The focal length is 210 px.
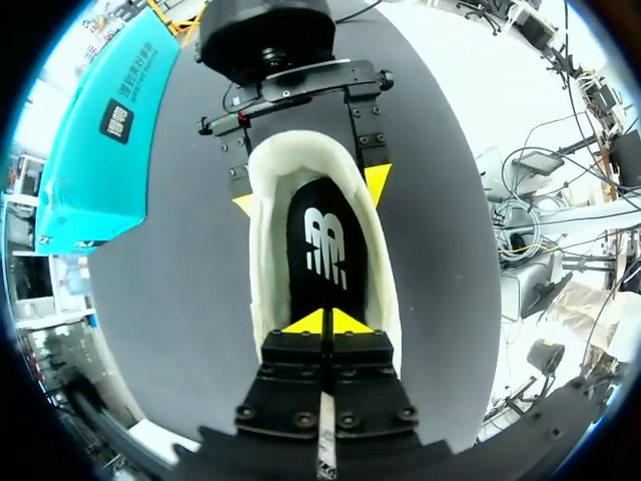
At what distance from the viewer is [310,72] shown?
106 mm

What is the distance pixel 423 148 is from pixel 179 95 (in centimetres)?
35.4

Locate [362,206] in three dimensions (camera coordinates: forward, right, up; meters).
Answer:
(0.092, 0.016, 0.013)

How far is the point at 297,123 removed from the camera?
0.197m

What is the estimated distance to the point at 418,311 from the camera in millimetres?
181

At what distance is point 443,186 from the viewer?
185mm

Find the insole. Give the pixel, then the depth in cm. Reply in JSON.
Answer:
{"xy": [326, 252], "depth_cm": 14.9}

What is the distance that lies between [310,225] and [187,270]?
6.23 inches

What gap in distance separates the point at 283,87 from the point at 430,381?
0.305 metres

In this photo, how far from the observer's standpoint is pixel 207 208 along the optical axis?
19.9cm

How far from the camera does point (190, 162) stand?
8.04 inches

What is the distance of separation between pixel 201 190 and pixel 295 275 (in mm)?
149

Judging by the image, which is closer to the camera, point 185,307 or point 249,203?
point 249,203

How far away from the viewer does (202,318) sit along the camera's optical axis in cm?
19.5

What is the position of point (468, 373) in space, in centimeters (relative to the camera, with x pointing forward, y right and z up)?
(17.2, 17.6, -16.8)

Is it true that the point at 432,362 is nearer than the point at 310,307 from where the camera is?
No

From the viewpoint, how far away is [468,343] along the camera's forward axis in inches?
6.88

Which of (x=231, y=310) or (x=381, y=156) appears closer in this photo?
(x=381, y=156)
